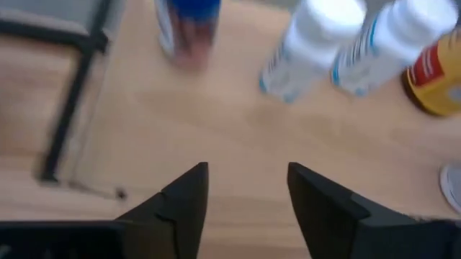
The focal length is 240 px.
**Which side would I find the blue bottle at x=189, y=26 on relative to my fingers, left or right?**
Left

**Does pointing the jaws straight at the blue bottle at x=189, y=26 require an upward or a downward shift in the gripper camera image?**
Up

**quick check: the amber yellow-capped bottle at x=436, y=72 left or right of the tool tip**
Right

**The amber yellow-capped bottle at x=436, y=72: still ahead of the fingertips after they advance 0.2 m in the direction they face? (yes/no)**
No

